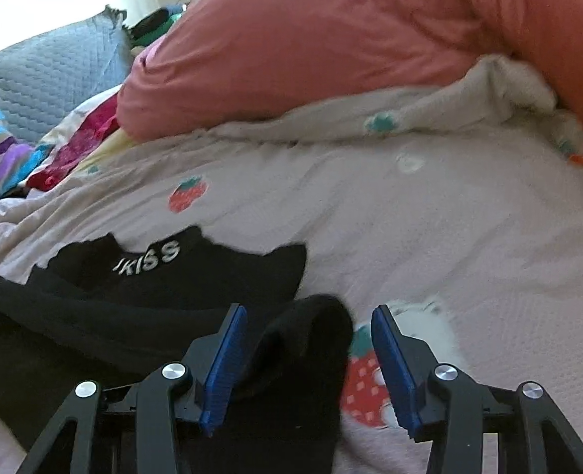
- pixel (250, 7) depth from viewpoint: 0.337 metres
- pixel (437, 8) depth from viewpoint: 0.298 metres
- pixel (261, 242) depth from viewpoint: 0.283 metres
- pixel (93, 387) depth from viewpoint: 0.067 metres
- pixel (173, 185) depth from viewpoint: 0.418 metres
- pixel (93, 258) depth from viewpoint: 0.308 metres
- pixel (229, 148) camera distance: 0.447 metres
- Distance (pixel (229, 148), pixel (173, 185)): 0.100 metres
